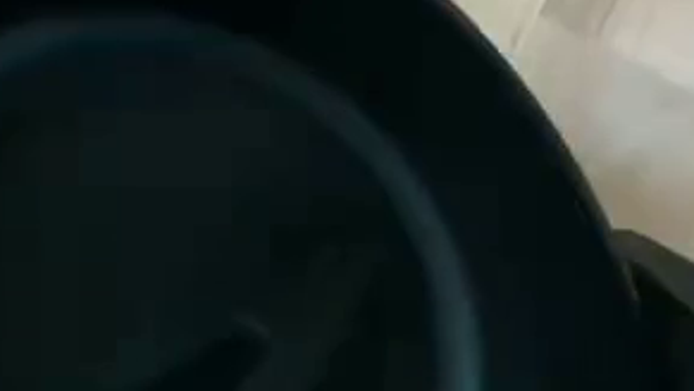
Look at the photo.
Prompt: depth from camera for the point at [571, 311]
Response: 113 mm

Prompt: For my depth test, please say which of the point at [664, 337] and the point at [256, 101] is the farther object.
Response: the point at [256, 101]

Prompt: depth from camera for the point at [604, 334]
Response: 101 mm

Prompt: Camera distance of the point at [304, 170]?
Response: 147 mm

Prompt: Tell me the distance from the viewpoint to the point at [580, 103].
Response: 140 mm

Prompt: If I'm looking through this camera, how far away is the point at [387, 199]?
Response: 144 mm

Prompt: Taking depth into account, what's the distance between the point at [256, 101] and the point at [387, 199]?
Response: 30 mm

